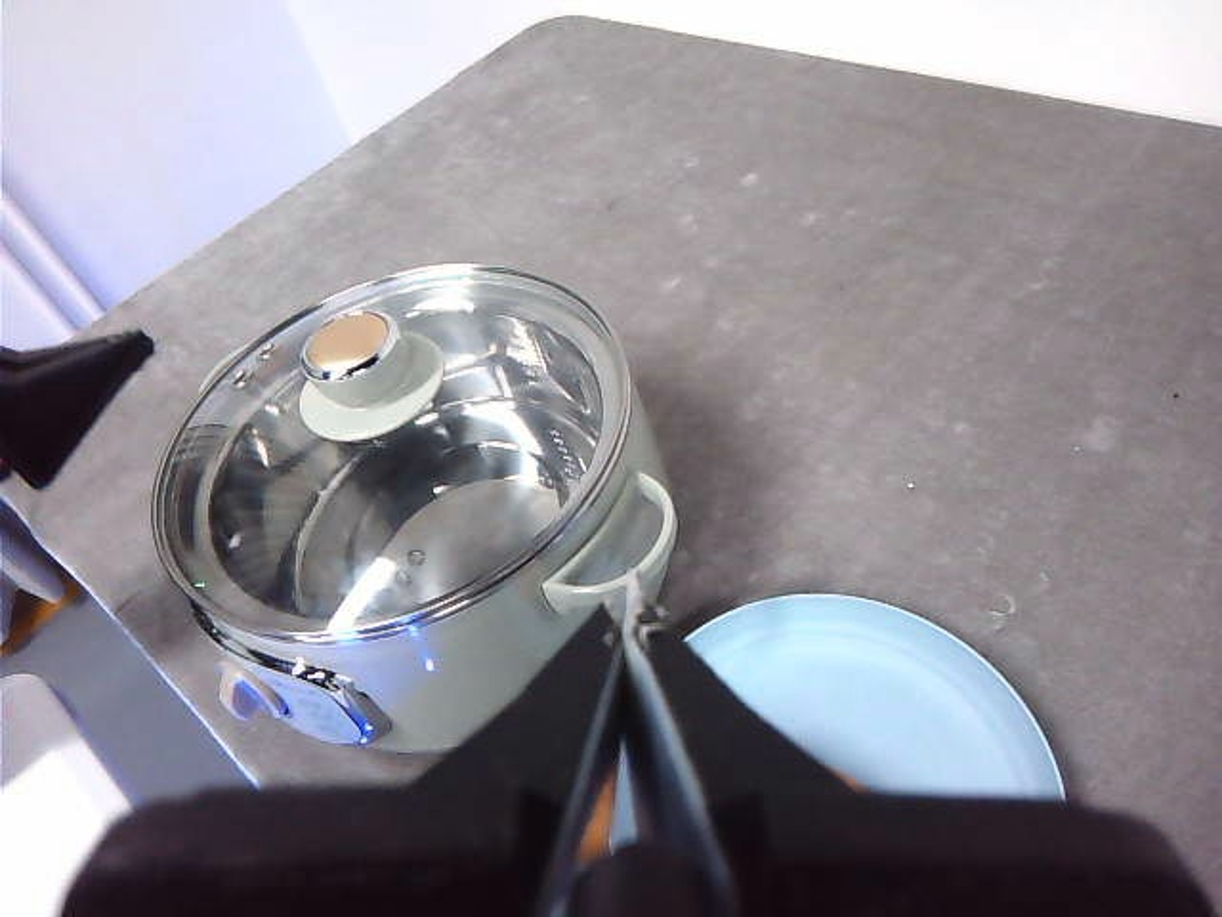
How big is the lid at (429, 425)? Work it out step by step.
Actual size ≈ 23.3 cm
Edge pixels: (185, 589), (595, 315)
Size in pixels = √((595 − 185)² + (589 − 315)²) = 493 px
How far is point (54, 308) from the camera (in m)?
1.323
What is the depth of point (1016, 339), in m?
0.563
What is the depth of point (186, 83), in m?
1.354
